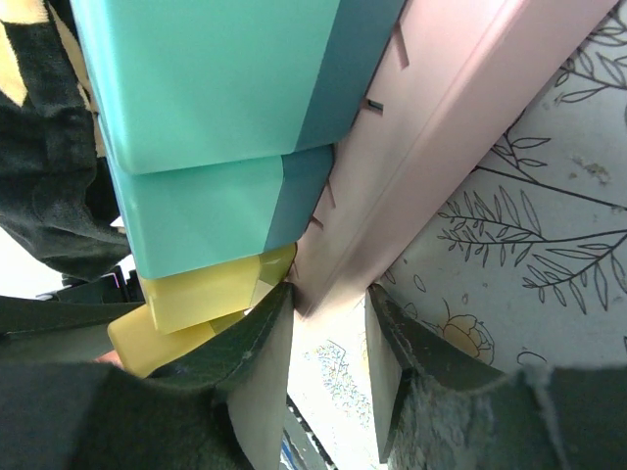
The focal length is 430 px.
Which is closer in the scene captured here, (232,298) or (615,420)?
(615,420)

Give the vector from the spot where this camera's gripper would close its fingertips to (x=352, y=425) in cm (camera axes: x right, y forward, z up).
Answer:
(1.3, 5.8, -7.4)

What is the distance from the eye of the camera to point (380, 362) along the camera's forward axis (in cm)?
10.2

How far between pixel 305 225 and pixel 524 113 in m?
0.061

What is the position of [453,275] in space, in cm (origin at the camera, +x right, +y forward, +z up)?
(3.9, 11.5, -1.1)

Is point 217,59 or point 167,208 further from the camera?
point 167,208

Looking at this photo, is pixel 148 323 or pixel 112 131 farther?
pixel 148 323

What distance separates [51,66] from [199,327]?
294 mm

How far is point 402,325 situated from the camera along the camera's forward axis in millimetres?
99

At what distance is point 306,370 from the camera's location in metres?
0.246

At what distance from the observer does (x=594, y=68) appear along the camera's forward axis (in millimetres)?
70

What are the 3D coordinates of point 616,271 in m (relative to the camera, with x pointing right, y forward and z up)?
(0.056, 0.075, -0.007)

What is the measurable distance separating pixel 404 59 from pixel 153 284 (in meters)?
0.084

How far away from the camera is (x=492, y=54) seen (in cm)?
6.0

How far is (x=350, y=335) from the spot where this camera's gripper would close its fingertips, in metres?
0.043

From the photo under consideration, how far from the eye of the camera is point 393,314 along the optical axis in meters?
0.107

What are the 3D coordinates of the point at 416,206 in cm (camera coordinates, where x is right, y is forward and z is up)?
(2.4, 9.9, 0.7)

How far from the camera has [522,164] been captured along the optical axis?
0.286ft

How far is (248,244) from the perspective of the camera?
0.365ft

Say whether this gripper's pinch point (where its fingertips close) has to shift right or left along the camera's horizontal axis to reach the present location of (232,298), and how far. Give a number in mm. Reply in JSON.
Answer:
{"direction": "left", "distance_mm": 32}

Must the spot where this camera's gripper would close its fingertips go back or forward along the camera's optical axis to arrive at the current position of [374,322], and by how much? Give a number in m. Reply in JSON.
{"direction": "back", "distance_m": 0.038}

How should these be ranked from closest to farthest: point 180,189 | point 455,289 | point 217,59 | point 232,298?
point 217,59 → point 180,189 → point 455,289 → point 232,298

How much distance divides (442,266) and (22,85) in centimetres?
37.1

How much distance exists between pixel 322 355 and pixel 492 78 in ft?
0.579

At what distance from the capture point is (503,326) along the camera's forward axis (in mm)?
103

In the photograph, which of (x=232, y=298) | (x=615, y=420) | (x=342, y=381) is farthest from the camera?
(x=342, y=381)

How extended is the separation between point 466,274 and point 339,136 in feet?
0.169
